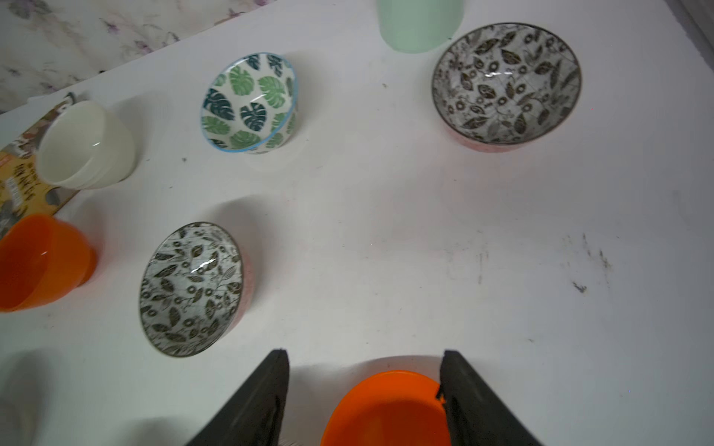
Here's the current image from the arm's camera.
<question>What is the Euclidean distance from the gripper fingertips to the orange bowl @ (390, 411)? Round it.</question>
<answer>0.17 meters.</answer>
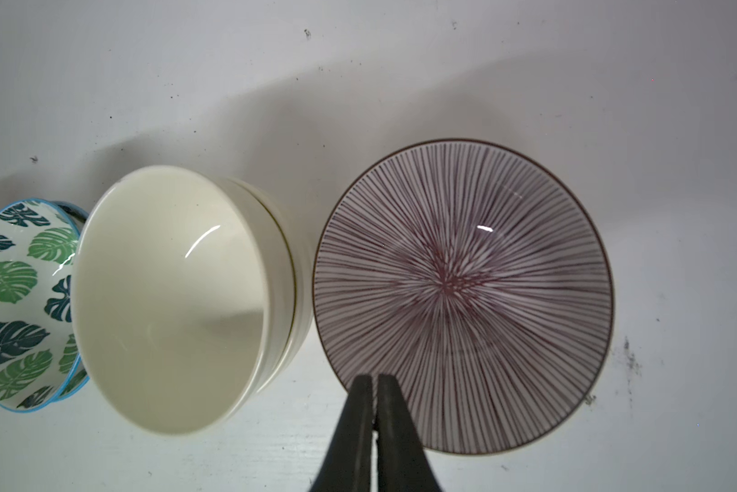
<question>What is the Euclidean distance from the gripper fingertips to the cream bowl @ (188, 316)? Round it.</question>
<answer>0.14 meters.</answer>
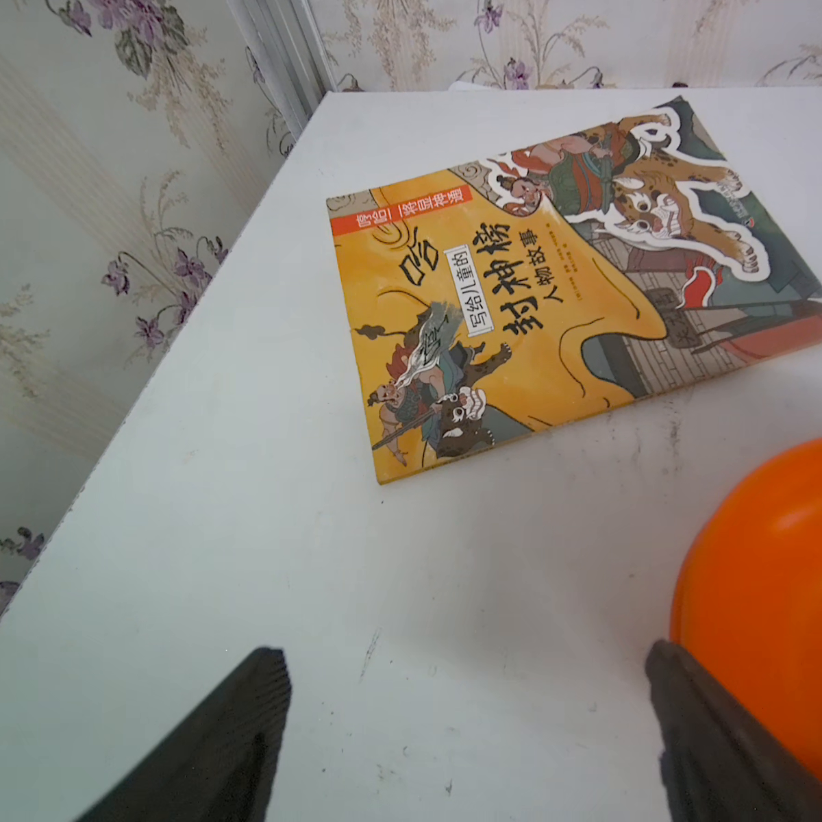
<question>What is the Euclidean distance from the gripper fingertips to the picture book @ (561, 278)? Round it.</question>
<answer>0.20 meters.</answer>
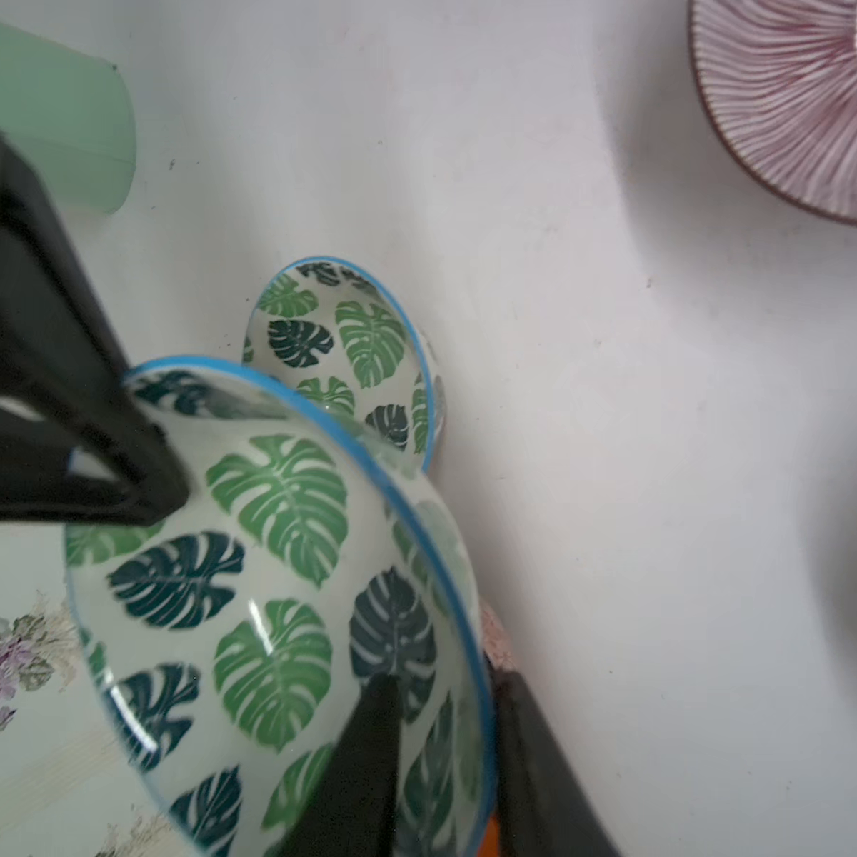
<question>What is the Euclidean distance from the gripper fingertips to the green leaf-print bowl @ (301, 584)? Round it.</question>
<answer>0.07 meters.</answer>
